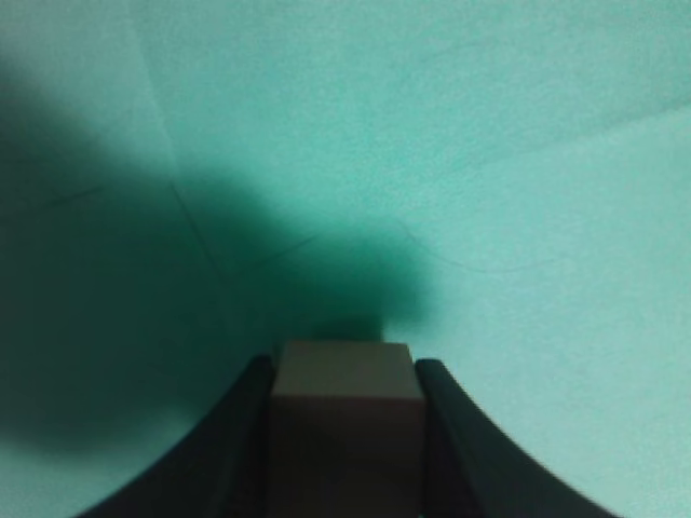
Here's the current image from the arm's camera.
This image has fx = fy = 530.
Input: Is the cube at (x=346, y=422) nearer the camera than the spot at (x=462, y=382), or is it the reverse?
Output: The cube at (x=346, y=422).
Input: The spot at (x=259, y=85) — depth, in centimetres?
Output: Approximately 13.0 centimetres.
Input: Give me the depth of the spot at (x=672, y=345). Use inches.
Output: Approximately 5.8 inches.
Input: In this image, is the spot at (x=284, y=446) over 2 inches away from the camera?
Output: Yes.
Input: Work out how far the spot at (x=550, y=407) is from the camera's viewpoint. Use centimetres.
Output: Approximately 14.4 centimetres.
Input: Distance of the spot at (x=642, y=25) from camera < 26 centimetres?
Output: Yes.
